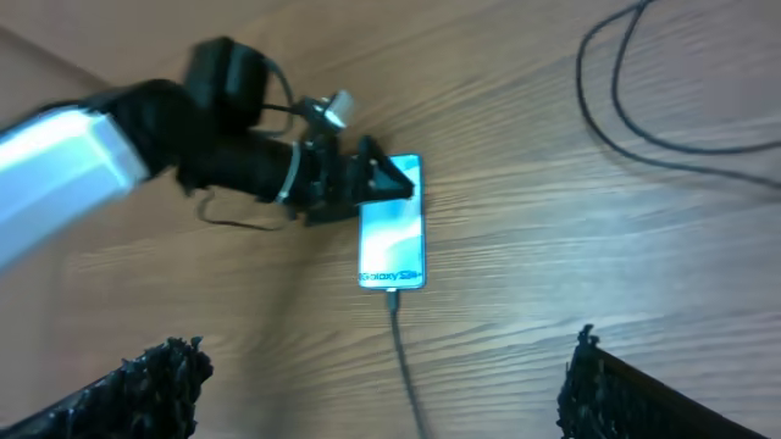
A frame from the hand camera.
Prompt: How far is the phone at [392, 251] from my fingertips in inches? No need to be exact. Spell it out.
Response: Fourteen inches

